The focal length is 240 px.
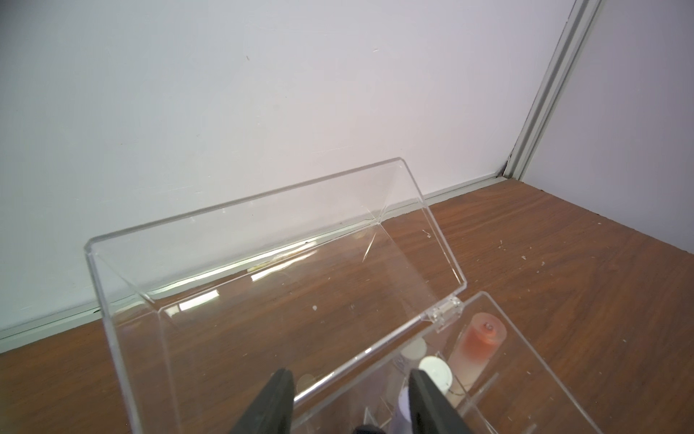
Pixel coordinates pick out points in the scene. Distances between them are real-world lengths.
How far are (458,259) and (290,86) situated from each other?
278 mm

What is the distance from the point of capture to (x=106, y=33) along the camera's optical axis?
7.07 inches

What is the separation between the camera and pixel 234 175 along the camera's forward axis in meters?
0.277

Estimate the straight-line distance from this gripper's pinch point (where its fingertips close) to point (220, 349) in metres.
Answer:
0.189

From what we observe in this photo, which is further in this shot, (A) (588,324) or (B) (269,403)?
(A) (588,324)

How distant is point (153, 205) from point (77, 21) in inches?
5.48

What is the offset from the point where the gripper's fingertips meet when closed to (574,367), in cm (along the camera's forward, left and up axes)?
(12.1, -20.3, -5.9)

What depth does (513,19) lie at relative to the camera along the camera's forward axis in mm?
347

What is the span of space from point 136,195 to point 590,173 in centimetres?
68.3

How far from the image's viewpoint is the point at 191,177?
0.256 metres

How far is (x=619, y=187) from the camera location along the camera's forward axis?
1.351 ft

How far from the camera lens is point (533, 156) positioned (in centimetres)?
51.1

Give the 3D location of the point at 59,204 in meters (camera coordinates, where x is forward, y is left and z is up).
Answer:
(0.216, 0.256, 0.027)

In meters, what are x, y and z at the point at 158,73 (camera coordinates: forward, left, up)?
(0.203, 0.158, 0.127)

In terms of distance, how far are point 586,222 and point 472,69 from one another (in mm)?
295

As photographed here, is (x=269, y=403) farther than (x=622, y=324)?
No

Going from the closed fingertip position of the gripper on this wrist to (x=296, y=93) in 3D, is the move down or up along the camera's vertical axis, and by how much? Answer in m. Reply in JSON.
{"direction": "up", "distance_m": 0.194}

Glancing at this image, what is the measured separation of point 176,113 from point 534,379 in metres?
0.385

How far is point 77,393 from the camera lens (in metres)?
0.200

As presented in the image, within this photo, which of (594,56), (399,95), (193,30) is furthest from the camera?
(594,56)

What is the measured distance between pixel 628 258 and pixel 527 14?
35.2 centimetres

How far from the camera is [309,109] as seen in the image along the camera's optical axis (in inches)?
10.96

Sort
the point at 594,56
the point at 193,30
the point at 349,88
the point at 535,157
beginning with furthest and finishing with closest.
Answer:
the point at 535,157 → the point at 594,56 → the point at 349,88 → the point at 193,30

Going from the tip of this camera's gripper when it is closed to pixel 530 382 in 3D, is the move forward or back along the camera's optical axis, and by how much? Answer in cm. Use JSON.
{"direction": "forward", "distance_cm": 10.9}

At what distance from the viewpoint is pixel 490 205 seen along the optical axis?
0.428 m

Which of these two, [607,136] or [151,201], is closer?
[151,201]

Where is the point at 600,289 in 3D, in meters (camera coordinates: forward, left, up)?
(0.288, -0.300, -0.059)
